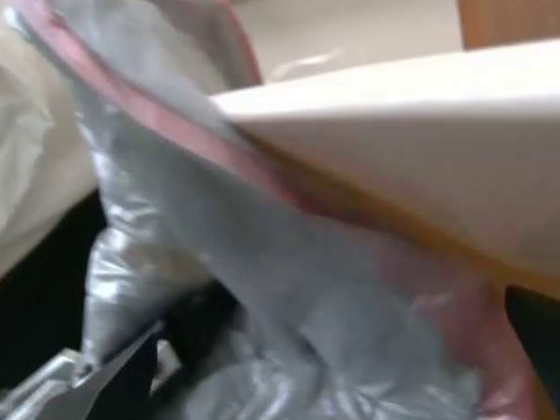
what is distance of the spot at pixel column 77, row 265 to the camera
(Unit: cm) 55.9
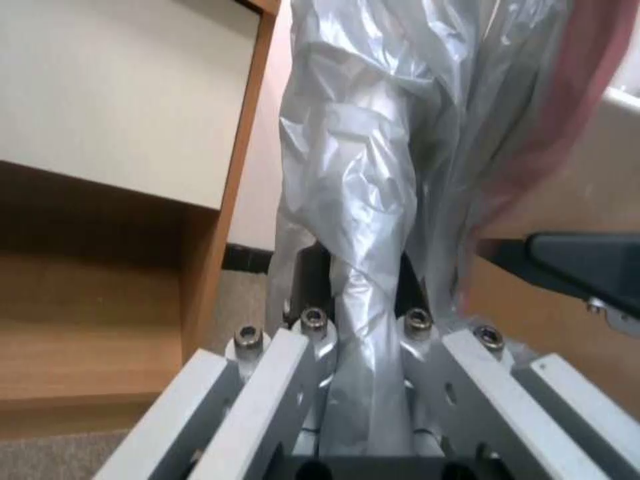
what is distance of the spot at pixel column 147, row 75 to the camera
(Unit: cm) 25.9
